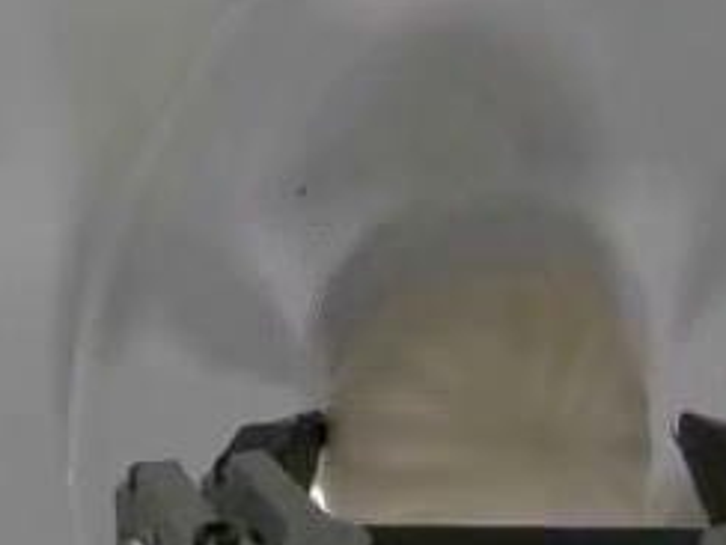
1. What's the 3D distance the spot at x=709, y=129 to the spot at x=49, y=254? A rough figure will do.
173mm.
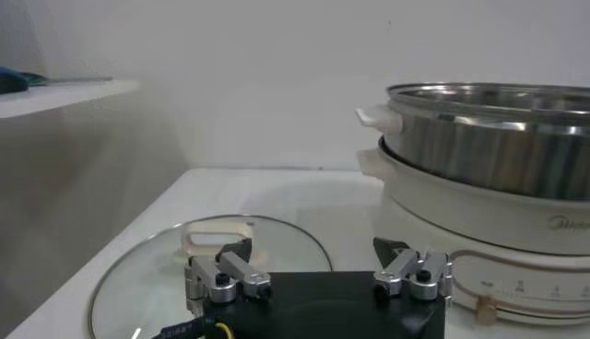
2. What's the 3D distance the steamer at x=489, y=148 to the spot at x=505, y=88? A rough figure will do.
276mm.
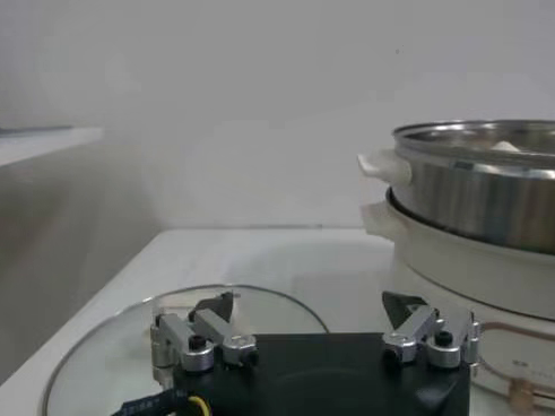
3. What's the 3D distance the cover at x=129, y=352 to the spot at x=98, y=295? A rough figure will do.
155mm.
